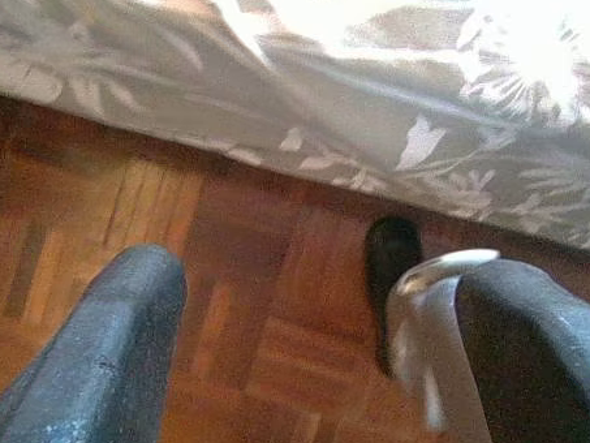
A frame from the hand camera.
Prompt: between point <276, 219> and point <455, 48> which is further from camera
Return JSON.
Response: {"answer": "point <276, 219>"}

Prompt: How much distance separates the camera from point <371, 244>? Answer in centimeters. Round it. Return JSON.
Response: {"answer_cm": 65}

Prompt: What's the depth of point <314, 236> in this frame? Answer in centimeters. Round it. Return JSON.
Response: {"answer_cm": 66}

Prompt: If I'm looking through this camera, how far away is point <571, 167>? Answer in centimeters. Round it. Return JSON.
Response: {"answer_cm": 33}

Prompt: Say how far point <31, 18> is from point <571, 167>. Answer in centimeters. Round it. Return JSON.
Response: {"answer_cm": 33}

Prompt: depth of point <349, 434>
Answer in centimeters. Round it. Return JSON.
Response: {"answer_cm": 67}

Prompt: So how far away from us is point <31, 18> in this picture? Answer in centimeters. Round it. Return JSON.
Response: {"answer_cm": 31}

Prompt: Determine the distance from point <314, 236> to point <276, 219>. Answer in centimeters. Round it. Return JSON.
Response: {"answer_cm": 5}

